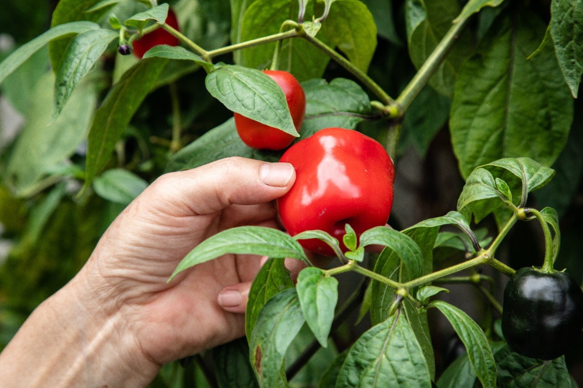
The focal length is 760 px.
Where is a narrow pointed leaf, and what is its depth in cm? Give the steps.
Location: (243, 246)
Edge pixels: (183, 259), (296, 241)
Size in pixels = sqrt((296 - 183)**2 + (259 - 241)**2) = 114 px
Actual size ~ 4.1 cm
Distance from the camera = focal length * actual size / size in pixels = 760 * 4.1 / 114 = 27.3 cm
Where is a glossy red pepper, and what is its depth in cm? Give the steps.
Location: (337, 186)
Edge pixels: (294, 234), (375, 140)
Size in pixels = sqrt((375 - 294)**2 + (234 - 140)**2) = 124 px
Actual size ~ 5.3 cm
Distance from the camera = focal length * actual size / size in pixels = 760 * 5.3 / 124 = 32.5 cm
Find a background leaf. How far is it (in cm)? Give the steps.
Location: (510, 98)
Edge pixels: (497, 158), (528, 11)
Size in pixels = sqrt((528 - 497)**2 + (158 - 11)**2) = 150 px
Actual size ~ 7.5 cm
Distance from the camera = focal length * actual size / size in pixels = 760 * 7.5 / 150 = 38.0 cm
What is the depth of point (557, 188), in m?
0.415
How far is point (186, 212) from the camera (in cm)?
36.5
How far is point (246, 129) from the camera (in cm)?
33.1
